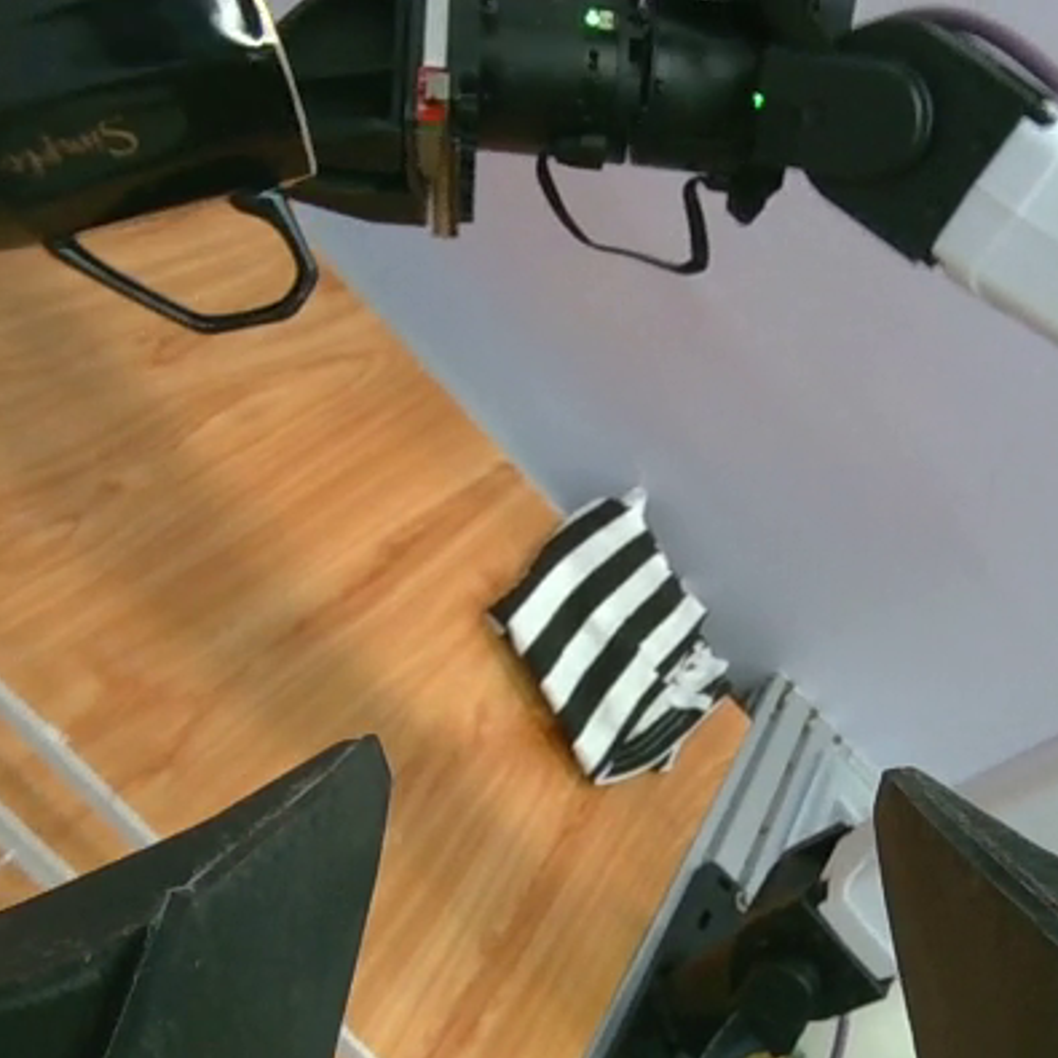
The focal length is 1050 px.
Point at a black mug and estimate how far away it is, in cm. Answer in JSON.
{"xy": [17, 119], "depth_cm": 26.4}
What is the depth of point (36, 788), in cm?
42.2
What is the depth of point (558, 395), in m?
0.775
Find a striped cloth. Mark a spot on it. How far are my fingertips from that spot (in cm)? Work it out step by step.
Where the fingertips would meet: at (627, 774), depth ≈ 14.9 cm
Striped cloth: at (601, 620), depth ≈ 67.0 cm
Ahead = object depth − fingertip depth = 67.0 − 14.9 = 52.1 cm
Right of the fingertips ≈ -1.9 cm
Down from the fingertips ≈ -3.4 cm
Straight-line distance = √(ahead² + right² + down²) = √(52.1² + (-1.9)² + (-3.4)²) = 52.2 cm
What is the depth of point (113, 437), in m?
0.527
